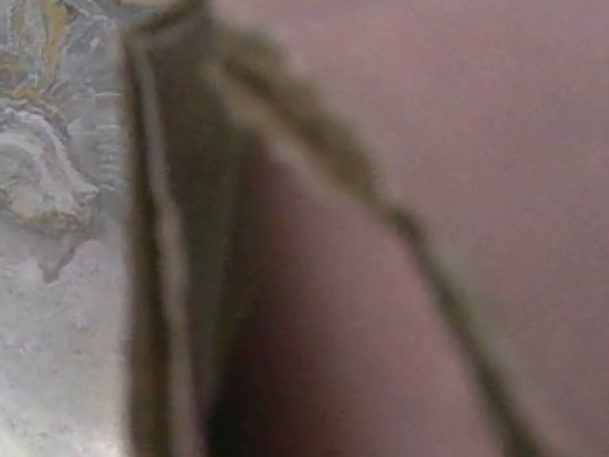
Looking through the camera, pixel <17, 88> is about 176 mm away.
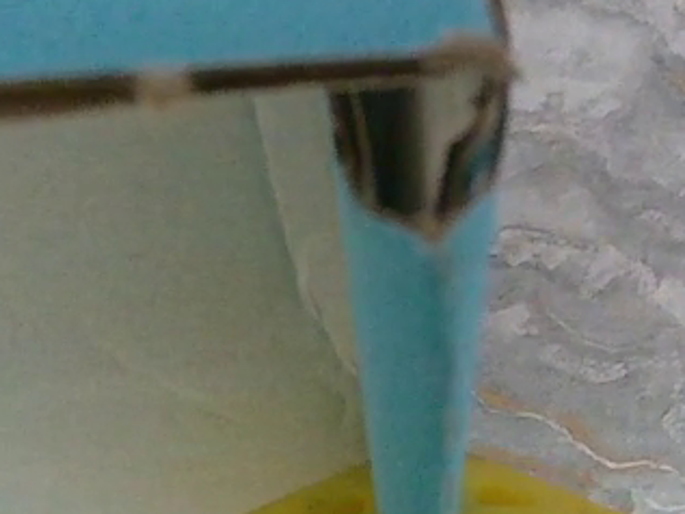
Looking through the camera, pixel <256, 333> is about 117 mm away.
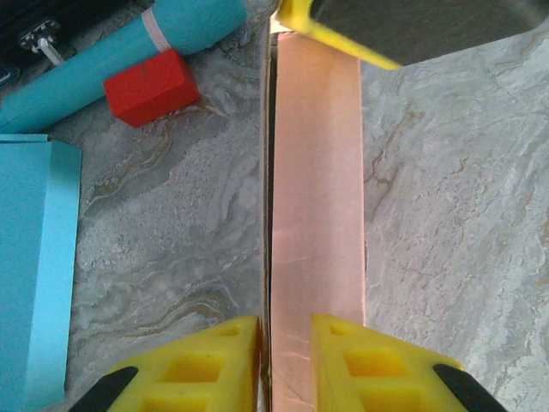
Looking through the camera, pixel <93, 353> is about 256 mm away.
